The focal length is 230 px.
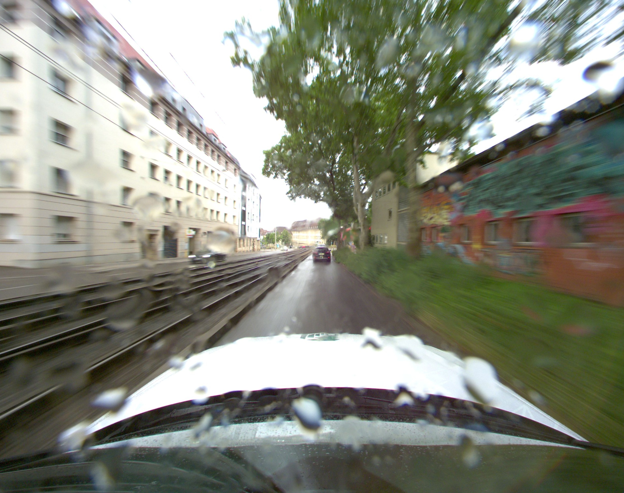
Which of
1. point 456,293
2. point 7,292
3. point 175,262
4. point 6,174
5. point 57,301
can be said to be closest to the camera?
point 456,293

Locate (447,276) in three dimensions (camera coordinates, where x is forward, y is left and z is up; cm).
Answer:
(545, -306, -73)

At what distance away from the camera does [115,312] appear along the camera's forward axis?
5486 millimetres

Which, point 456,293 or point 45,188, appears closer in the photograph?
point 456,293

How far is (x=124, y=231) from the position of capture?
19.9 meters

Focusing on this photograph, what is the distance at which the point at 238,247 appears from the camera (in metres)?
47.3

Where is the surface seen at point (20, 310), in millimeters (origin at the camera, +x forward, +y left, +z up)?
(5507, 6985, -1533)

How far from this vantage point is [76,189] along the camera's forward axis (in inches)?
613

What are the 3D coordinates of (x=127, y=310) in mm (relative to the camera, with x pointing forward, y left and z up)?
(5693, 4612, -1565)

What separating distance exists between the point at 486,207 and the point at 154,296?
40.2ft

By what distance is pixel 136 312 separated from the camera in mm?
5304

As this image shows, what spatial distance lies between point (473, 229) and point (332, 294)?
7.11m

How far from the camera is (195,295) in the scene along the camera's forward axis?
6811 mm

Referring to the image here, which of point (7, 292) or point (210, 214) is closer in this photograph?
point (7, 292)

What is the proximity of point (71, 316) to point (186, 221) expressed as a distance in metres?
26.2

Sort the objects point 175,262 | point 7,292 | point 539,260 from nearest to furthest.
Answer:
point 539,260
point 7,292
point 175,262

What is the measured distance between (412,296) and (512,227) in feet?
20.3

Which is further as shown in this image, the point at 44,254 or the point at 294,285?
the point at 44,254

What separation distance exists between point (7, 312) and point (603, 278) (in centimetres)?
1369

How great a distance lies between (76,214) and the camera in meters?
15.5

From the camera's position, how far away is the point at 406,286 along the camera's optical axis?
4.72 meters

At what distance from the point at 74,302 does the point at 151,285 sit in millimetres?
1996

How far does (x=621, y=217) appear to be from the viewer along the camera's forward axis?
5.13m
